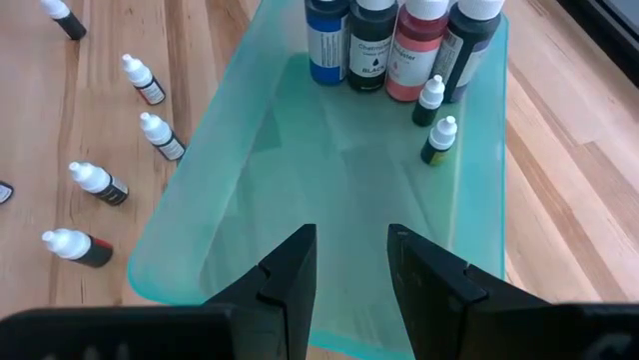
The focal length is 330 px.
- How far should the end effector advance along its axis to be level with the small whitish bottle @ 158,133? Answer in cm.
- ~14.2 cm
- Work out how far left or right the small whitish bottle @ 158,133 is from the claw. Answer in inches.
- left by 5.3 in
